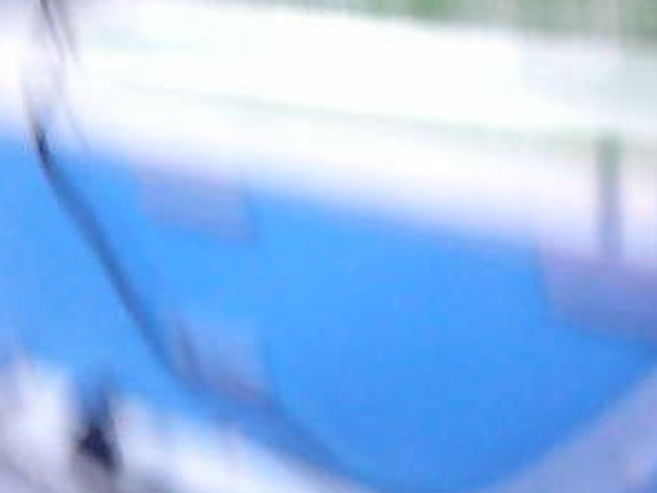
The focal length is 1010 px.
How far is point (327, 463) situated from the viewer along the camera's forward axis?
31.9 cm

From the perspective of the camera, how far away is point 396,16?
312 millimetres

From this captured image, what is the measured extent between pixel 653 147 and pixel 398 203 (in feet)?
0.202

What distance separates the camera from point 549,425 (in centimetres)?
26.9

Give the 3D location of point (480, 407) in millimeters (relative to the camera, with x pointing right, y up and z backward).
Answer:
(41, -44, -278)

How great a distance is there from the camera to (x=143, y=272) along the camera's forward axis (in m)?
0.322

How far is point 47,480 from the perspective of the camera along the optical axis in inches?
12.44

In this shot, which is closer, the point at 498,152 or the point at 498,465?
the point at 498,152

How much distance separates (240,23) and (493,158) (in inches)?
4.10

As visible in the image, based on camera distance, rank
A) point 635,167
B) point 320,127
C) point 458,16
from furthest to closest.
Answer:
point 458,16
point 320,127
point 635,167

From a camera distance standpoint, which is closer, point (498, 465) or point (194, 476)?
point (498, 465)

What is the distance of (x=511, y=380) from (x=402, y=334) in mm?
32

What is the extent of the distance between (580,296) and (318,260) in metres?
0.073

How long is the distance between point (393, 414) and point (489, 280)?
5.9cm

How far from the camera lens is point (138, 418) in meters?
0.348

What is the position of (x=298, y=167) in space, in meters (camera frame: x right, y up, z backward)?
(-0.008, 0.021, -0.272)

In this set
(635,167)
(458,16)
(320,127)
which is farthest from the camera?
(458,16)

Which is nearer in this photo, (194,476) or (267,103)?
(267,103)

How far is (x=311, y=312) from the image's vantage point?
293 millimetres

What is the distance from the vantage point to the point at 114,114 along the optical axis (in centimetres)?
29.9

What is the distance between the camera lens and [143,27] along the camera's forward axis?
323 millimetres

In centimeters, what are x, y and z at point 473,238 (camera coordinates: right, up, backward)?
(3.6, 0.2, -25.4)

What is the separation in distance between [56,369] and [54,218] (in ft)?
0.227
